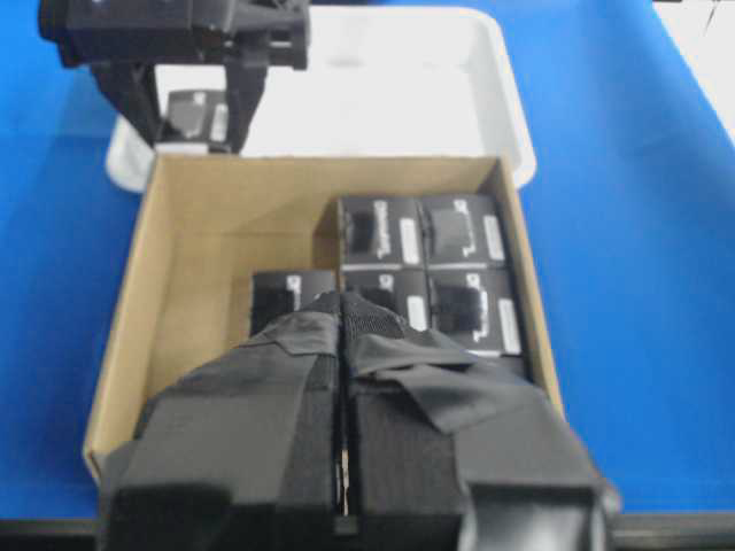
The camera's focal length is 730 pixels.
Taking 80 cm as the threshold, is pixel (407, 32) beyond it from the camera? no
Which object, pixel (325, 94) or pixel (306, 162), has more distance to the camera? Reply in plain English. The more distant is pixel (325, 94).
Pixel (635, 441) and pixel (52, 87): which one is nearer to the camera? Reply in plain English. Pixel (635, 441) is in front.
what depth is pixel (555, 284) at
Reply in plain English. Close to 41.8 cm.
